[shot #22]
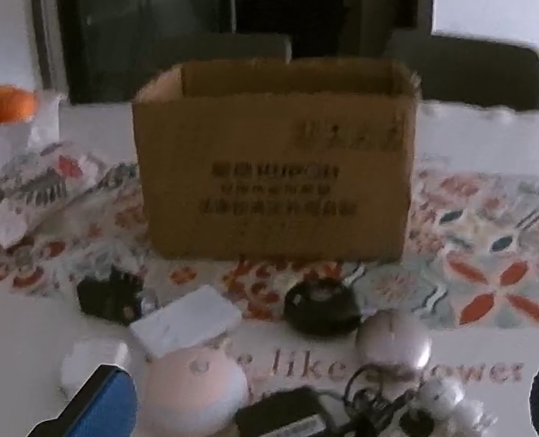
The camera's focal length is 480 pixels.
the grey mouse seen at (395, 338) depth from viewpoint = 30.1 cm
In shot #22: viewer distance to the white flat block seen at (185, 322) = 34.7 cm
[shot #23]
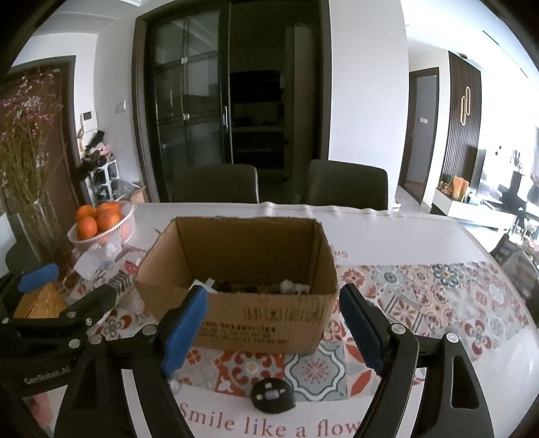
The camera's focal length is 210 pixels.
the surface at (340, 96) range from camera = 113.1 cm
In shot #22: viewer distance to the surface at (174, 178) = 39.7 cm
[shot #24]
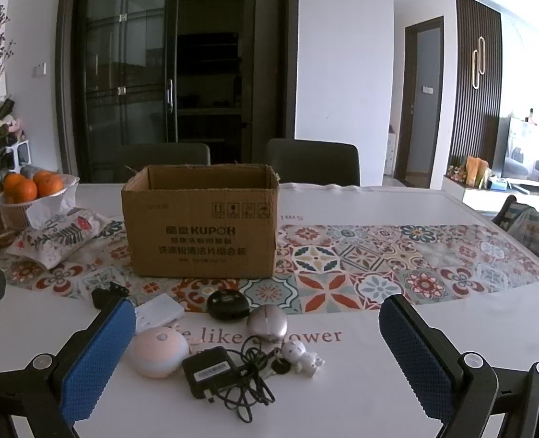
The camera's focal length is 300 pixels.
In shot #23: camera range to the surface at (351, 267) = 43.8 cm
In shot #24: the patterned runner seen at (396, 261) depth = 53.1 cm
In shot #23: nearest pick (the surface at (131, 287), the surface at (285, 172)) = the surface at (131, 287)
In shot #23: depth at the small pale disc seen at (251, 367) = 25.6 cm
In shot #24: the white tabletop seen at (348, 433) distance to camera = 23.0 cm
